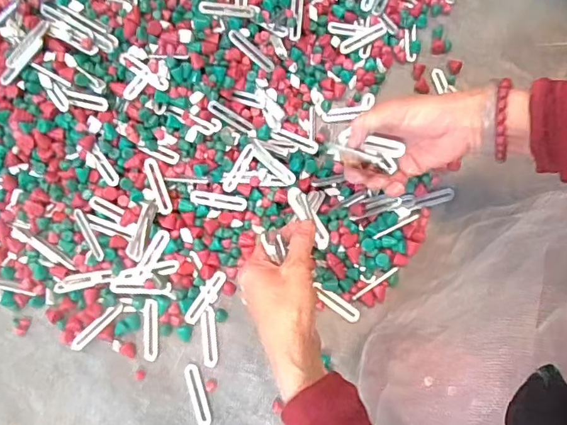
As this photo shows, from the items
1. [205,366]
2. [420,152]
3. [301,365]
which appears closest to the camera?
[301,365]

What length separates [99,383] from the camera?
0.505m

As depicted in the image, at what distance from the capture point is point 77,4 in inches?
19.81

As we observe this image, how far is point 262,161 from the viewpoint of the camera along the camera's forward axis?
0.539 m

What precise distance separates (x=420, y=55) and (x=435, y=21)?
4.9 centimetres

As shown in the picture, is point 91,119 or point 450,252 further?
point 91,119

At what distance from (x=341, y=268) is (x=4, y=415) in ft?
1.160

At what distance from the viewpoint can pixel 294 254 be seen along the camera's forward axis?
41.0 centimetres

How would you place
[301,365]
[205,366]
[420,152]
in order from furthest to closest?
[205,366] → [420,152] → [301,365]

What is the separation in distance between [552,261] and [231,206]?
30.6 cm

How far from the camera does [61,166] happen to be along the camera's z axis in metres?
0.530

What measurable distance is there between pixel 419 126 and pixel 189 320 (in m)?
0.289

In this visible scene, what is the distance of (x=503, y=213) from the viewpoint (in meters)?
0.416

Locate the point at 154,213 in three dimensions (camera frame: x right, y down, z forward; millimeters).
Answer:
(-132, 1, 526)

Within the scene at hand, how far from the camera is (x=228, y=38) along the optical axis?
534 millimetres

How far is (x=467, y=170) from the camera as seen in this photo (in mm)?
521

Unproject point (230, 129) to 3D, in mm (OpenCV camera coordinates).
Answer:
(-57, -90, 546)

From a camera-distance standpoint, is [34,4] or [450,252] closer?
[450,252]

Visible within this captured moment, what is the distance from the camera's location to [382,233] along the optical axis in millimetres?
514

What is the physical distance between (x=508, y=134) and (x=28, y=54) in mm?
450

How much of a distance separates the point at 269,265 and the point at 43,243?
0.828ft

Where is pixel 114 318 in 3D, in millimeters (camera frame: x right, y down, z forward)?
(-169, 106, 514)

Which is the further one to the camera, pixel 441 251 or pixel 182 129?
pixel 182 129
